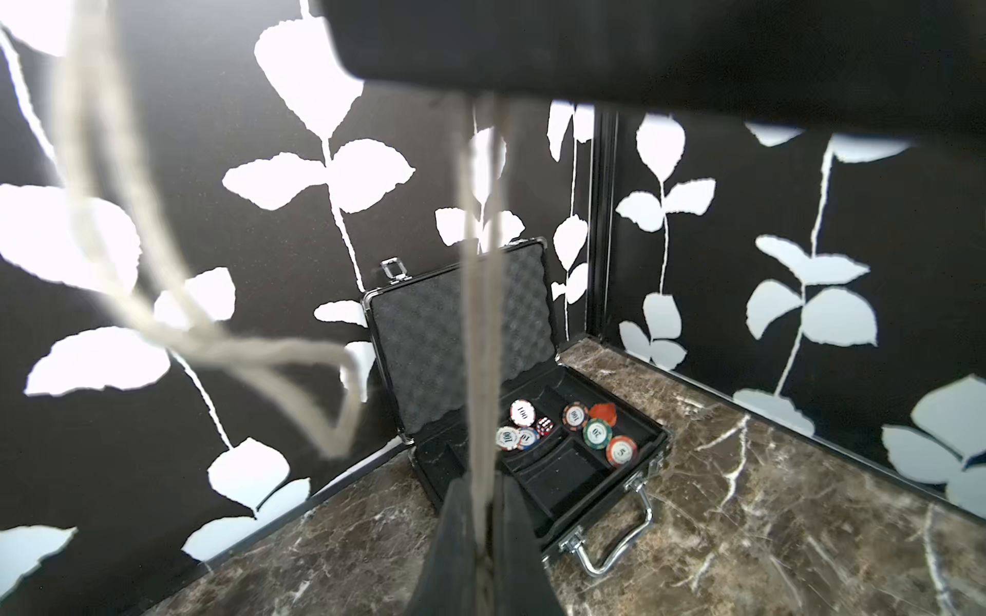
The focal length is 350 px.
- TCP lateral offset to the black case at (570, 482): 0.109 meters to the right
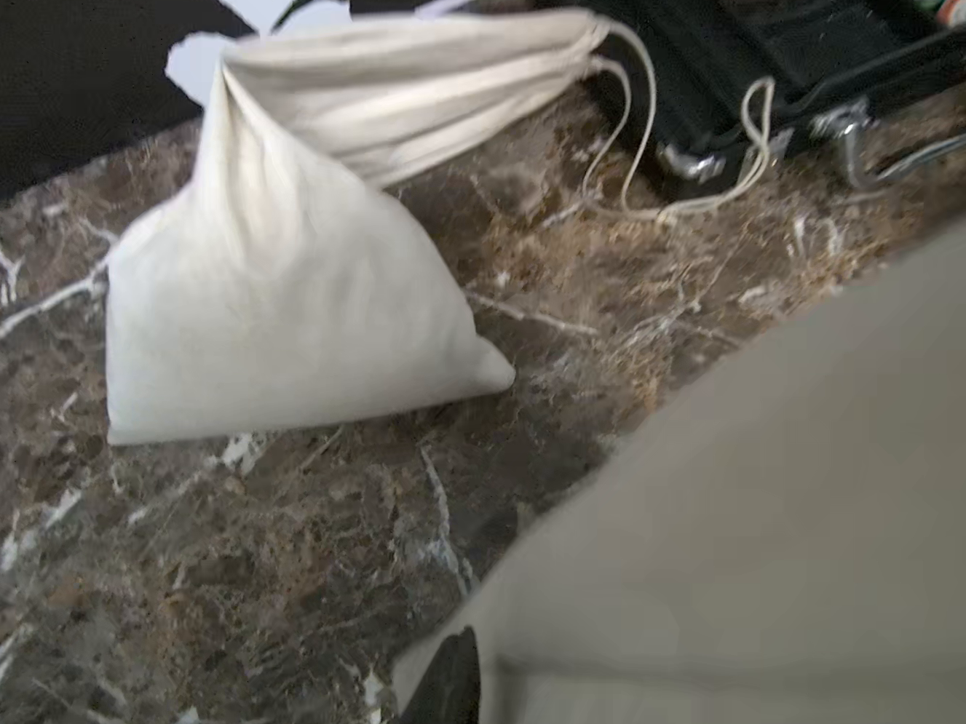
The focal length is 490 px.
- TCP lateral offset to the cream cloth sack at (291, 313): 0.086 meters to the left
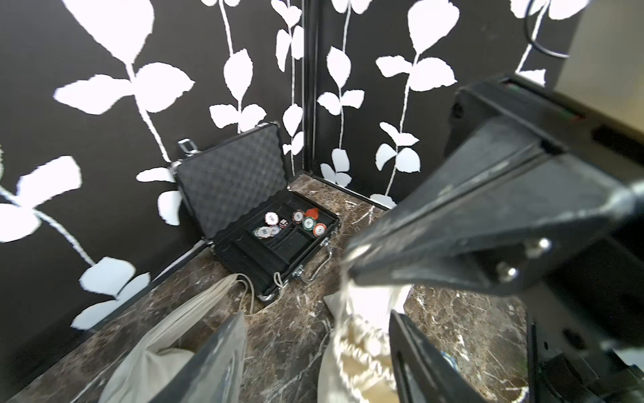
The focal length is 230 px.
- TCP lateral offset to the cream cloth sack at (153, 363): 0.218 meters to the left
